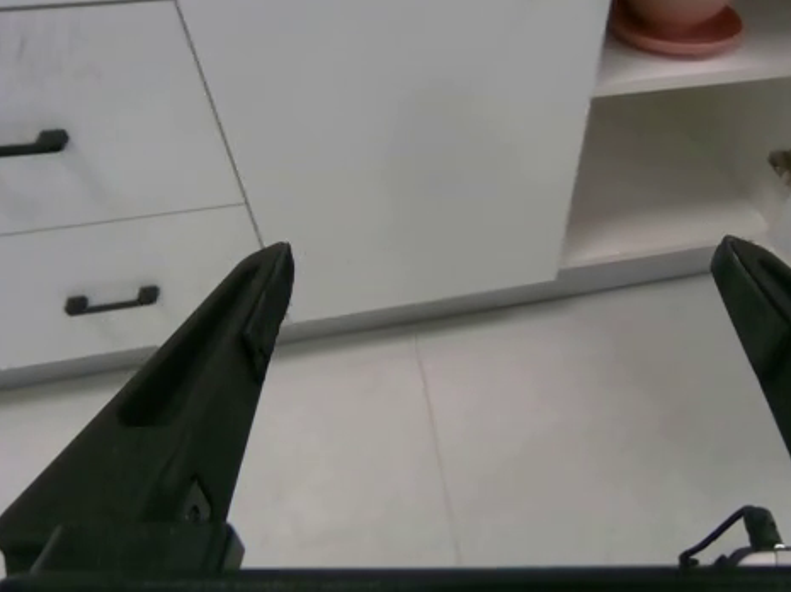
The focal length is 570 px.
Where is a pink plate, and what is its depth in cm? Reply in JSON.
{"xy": [713, 38], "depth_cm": 66.3}
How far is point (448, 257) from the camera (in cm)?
73.0
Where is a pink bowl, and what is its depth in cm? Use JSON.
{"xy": [676, 7], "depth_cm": 64.9}
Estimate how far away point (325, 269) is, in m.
0.701
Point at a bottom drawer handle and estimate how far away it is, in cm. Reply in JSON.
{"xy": [79, 308], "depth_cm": 64.5}
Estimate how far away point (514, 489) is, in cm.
72.2
